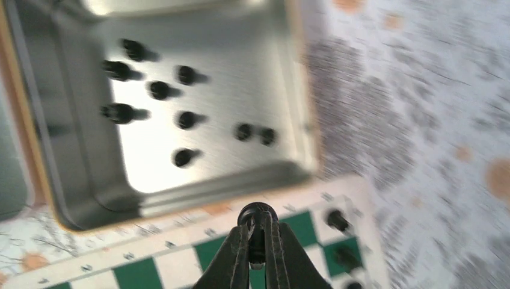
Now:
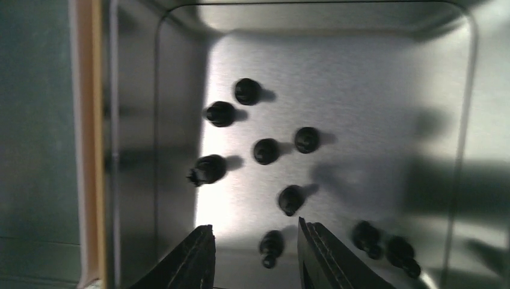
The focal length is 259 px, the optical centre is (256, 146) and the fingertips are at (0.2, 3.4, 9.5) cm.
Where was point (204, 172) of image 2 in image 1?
[116, 113]
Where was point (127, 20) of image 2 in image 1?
[28, 10]
